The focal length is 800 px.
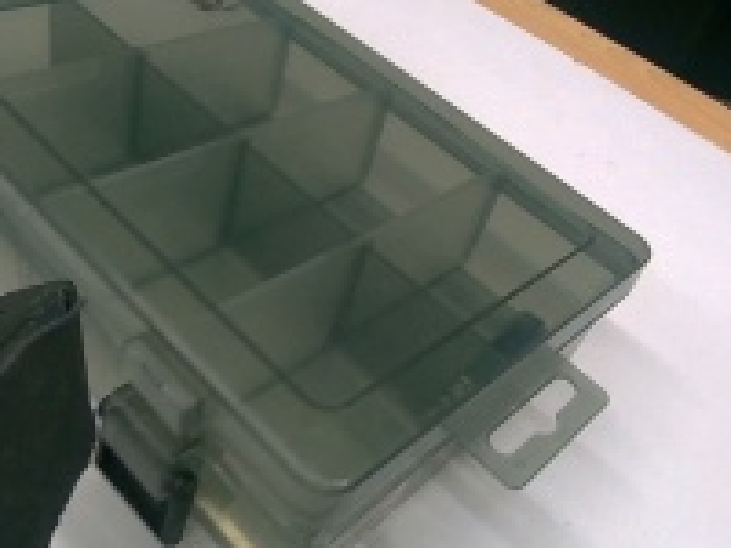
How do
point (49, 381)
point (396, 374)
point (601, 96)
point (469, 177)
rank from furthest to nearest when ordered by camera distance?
point (601, 96) > point (469, 177) > point (396, 374) > point (49, 381)

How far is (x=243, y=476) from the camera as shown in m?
0.15

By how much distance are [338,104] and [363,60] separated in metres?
0.03

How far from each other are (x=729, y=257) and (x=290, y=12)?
0.633 ft

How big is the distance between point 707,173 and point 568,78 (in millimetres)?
82

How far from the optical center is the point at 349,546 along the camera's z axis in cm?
18.0

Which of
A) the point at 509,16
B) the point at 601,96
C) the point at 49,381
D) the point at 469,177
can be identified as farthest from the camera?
the point at 509,16

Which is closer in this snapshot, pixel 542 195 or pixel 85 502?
pixel 85 502

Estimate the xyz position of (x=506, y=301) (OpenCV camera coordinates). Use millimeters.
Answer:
(33, 6, 188)

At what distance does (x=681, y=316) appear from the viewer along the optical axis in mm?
278

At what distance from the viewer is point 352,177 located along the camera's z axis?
275 mm

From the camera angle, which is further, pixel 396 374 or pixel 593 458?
pixel 593 458

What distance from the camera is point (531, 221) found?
0.765 ft

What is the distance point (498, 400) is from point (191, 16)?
17.1 centimetres

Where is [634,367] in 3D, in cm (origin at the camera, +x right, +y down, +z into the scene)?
(8.6, 3.0, 25.4)

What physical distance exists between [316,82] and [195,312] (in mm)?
147

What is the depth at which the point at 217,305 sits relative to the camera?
0.528ft

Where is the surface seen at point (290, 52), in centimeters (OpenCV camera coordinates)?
(-2.7, -7.9, 28.4)

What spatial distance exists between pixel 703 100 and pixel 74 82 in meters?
0.37

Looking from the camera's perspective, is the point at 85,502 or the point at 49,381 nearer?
the point at 49,381

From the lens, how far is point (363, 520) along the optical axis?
0.16 metres

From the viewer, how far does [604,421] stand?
23.3cm

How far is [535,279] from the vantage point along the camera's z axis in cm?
19.7
